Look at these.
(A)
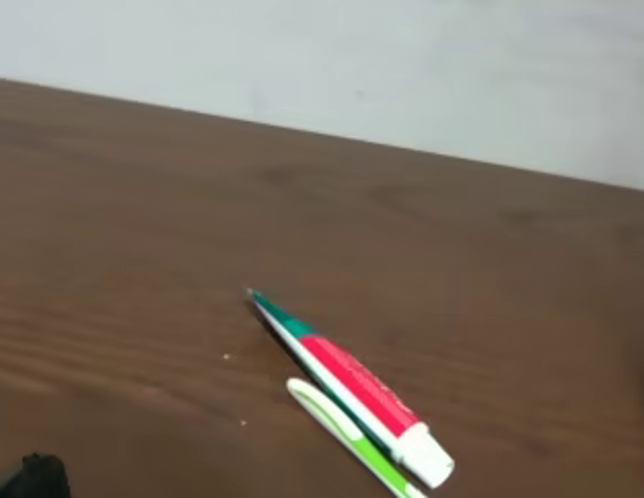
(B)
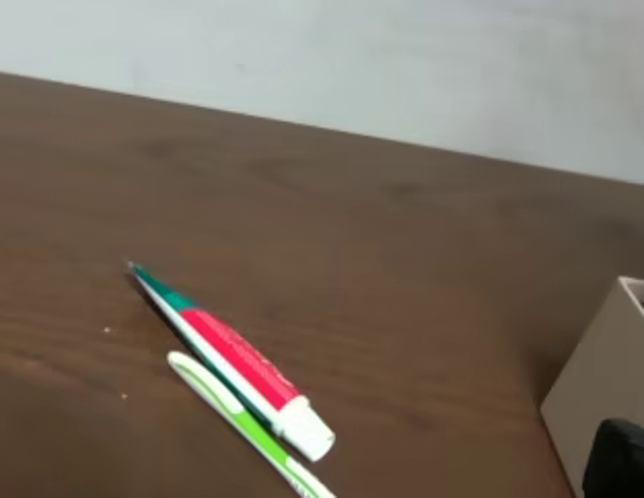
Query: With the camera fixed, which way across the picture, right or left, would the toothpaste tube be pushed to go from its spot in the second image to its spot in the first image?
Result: right
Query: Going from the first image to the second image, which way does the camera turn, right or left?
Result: right
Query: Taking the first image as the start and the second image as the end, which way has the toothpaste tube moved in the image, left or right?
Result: left
